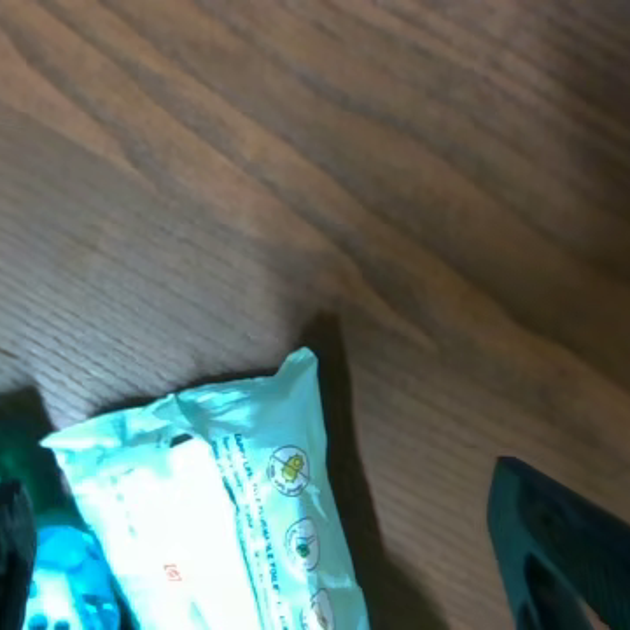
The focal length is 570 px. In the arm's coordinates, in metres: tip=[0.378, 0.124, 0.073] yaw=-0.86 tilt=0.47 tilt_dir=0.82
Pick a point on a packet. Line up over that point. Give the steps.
Packet: at (193, 469)
Going straight down, the gripper lands at: (257, 451)
Offset right in the image ≈ -0.017 m
Offset up in the image ≈ -0.005 m
Image right, in the arm's axes = (cos(yaw), sin(yaw)) = (cos(-0.86), sin(-0.86)) = (0.652, -0.758)
Image up, in the arm's axes = (-sin(yaw), cos(yaw)) = (0.758, 0.652)
Move = offset right * image right + offset up * image up = -0.017 * (0.652, -0.758) + (-0.005) * (0.758, 0.652) = (-0.015, 0.010) m
Target = tip + move = (0.378, 0.124) + (-0.015, 0.010) = (0.363, 0.134) m
Length of the move = sqrt((-0.015)^2 + 0.010^2) = 0.018 m
Lined up before moving (within 0.02 m)? 0.018 < 0.02, so yes
